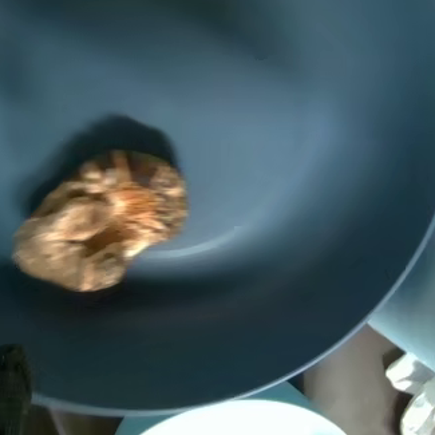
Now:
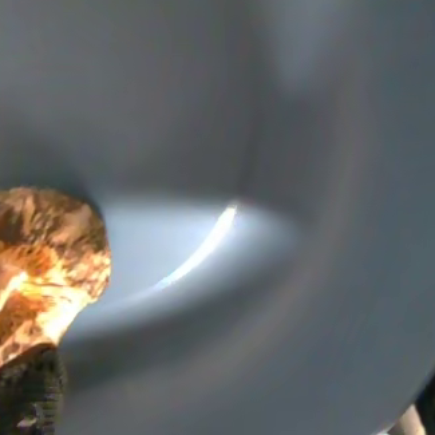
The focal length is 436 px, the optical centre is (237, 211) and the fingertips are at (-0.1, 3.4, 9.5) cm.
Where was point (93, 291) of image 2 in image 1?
[169, 233]
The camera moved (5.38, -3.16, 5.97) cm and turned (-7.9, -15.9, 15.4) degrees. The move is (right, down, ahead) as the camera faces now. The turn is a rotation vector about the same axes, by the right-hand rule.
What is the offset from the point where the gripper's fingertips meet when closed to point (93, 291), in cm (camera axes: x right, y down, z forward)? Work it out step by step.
In image 1: (169, 233)
Lens distortion: small
Corrected for the turn = (169, 233) rotated by (7.9, 15.9, -15.4) degrees = (290, 174)
Parallax in x = 290 - 93 = 197 px
Pixels from centre = 290 - 237 = 53 px
Depth = (focal length · move right - pixels from centre · move ahead) / parallax = (436 · 5.38 - 53 · 5.97) / 197 = (2345.68 - 316.41) / 197 = 2029.27 / 197 = 10.3 cm
Right of the camera = (x - centre x) · depth / focal length = (93 - 237) · 10.3 / 436 = -3.4 cm
Down from the camera = (y - centre y) · depth / focal length = (291 - 211) · 10.3 / 436 = 1.9 cm
Offset = (right, down, depth) - fingertips = (-3.4, 1.9, 10.3) - (-0.1, 3.4, 9.5) = (-3.3, -1.5, 0.8) cm
Would closing now pinch that exact spot? maybe
